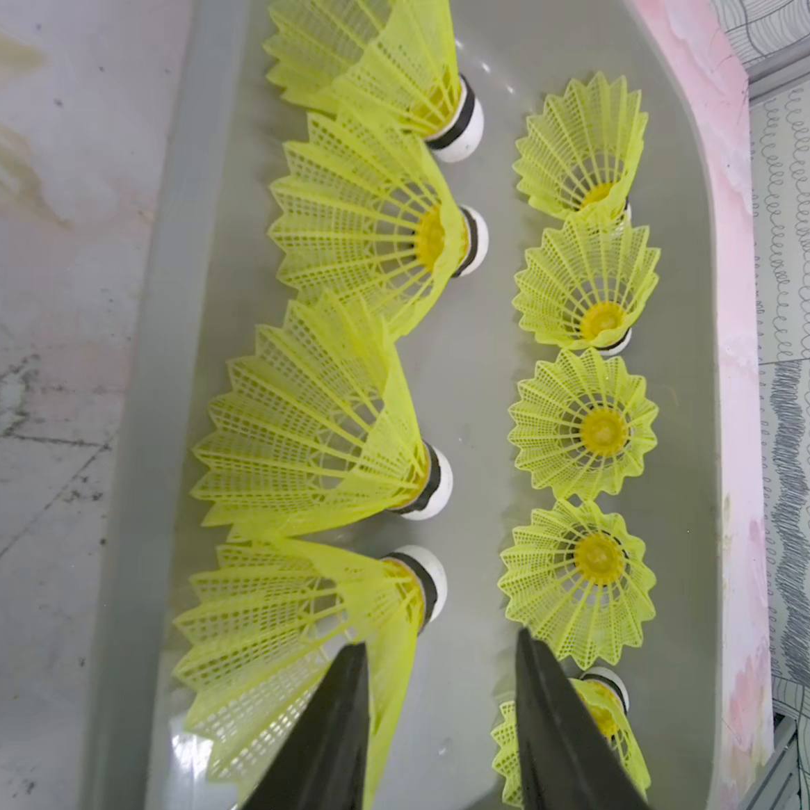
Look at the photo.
- For the neon-yellow shuttlecock at (580, 149), what's the left/right correction for the gripper? (in mm)
- 69 mm to the right
- if the hand moves 100 mm straight ahead, does it still fall short of the neon-yellow shuttlecock at (580, 149)
Return a boolean.
- true
